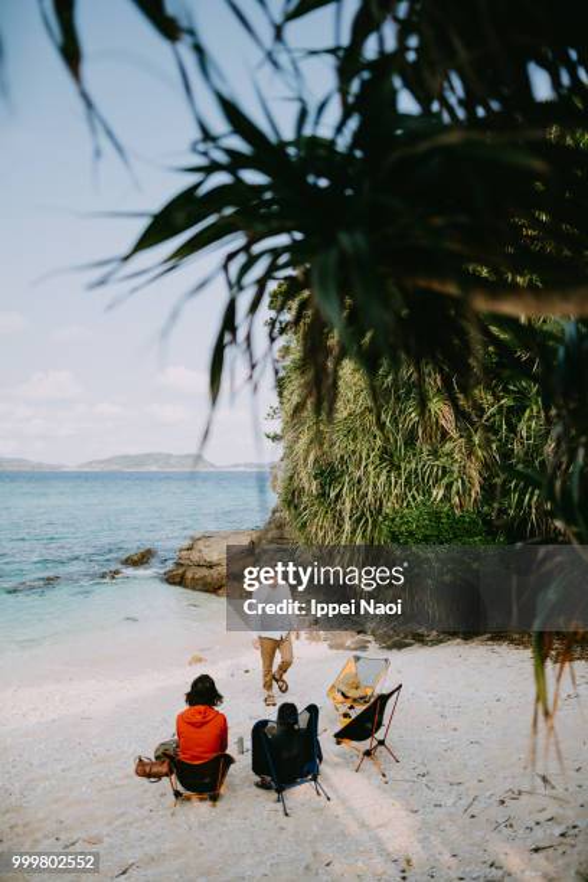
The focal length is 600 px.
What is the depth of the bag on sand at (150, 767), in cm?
521.5
